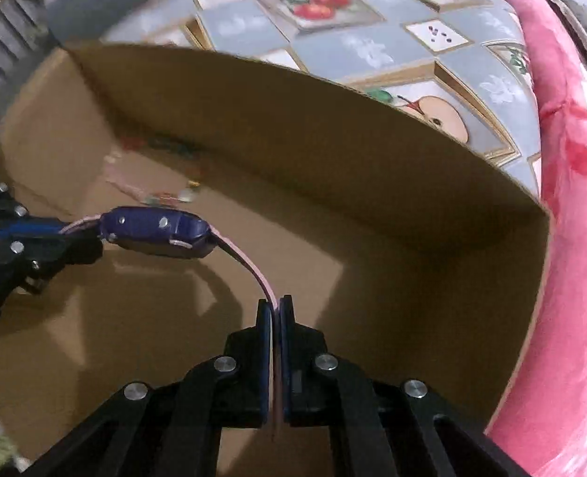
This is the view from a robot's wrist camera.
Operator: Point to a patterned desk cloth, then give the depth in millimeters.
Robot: (369, 49), 240 mm
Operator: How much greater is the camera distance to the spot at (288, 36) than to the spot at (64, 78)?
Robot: 105 mm
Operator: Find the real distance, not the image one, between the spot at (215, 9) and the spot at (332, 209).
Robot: 313 mm
